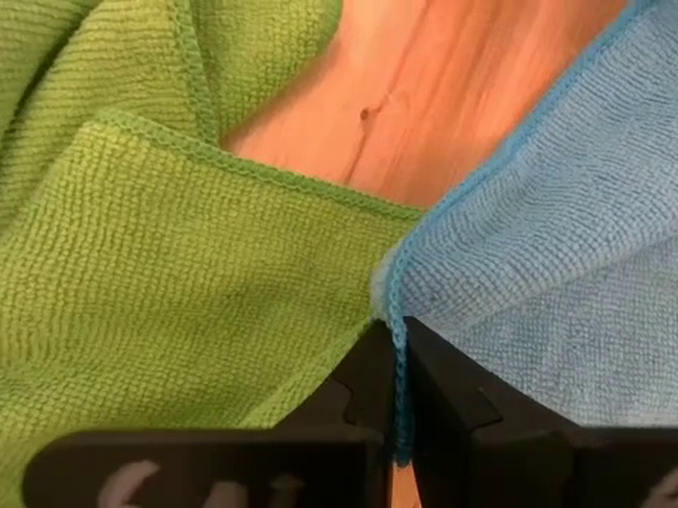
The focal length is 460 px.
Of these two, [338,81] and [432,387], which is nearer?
[432,387]

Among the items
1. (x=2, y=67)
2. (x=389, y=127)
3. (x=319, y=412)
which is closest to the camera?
(x=319, y=412)

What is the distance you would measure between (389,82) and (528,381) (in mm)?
101

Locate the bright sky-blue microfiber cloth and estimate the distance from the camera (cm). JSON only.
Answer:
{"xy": [629, 226], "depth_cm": 13.2}

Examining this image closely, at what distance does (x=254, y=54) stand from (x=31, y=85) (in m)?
0.06

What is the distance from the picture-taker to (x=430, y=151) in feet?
0.48

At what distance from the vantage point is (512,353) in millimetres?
135

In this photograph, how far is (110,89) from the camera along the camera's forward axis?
0.12m

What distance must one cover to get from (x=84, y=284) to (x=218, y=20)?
3.11 inches

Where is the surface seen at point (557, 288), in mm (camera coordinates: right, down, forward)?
(68, 11, 141)

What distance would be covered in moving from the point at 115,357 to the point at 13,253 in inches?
1.40

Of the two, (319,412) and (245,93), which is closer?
(319,412)

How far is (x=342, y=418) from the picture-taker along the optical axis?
0.06 m

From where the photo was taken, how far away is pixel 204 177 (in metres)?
0.12

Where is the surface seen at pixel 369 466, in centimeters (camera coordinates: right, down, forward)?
(0.2, 1.7, 3.5)

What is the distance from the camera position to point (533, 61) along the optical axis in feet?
0.50

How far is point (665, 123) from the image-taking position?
0.479 ft

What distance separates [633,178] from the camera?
138mm
